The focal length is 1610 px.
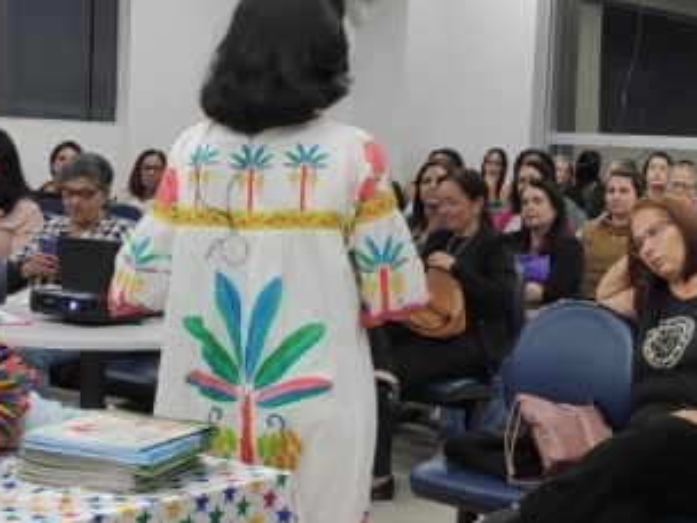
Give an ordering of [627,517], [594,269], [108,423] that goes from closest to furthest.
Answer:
[108,423]
[627,517]
[594,269]

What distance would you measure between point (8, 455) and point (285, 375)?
513mm

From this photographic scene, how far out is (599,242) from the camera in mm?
6983

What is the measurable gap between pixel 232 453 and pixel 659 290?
1.50 meters

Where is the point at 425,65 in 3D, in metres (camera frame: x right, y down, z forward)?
(0.60, -1.51, 12.48)

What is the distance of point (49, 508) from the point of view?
7.16 ft

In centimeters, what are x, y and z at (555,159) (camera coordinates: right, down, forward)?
(141, -69, 1092)

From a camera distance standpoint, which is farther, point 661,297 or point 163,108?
point 163,108

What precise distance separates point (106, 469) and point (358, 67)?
1033 centimetres

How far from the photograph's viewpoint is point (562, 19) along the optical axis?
1233 centimetres

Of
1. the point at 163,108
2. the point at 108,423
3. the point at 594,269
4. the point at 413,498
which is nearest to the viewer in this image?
the point at 108,423

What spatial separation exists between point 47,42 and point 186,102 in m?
1.08

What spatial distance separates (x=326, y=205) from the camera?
280 cm

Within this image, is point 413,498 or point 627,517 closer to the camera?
point 627,517

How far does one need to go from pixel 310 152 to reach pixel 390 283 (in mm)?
270

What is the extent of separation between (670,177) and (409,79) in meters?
3.67

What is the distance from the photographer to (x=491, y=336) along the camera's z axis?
558cm

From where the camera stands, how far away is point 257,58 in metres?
2.77

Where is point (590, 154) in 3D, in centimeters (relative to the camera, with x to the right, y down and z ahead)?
(183, -80, 1212)

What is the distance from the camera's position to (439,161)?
268 inches

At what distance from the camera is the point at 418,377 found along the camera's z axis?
5.39 meters

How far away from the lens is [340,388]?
281 cm

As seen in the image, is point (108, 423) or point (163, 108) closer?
point (108, 423)
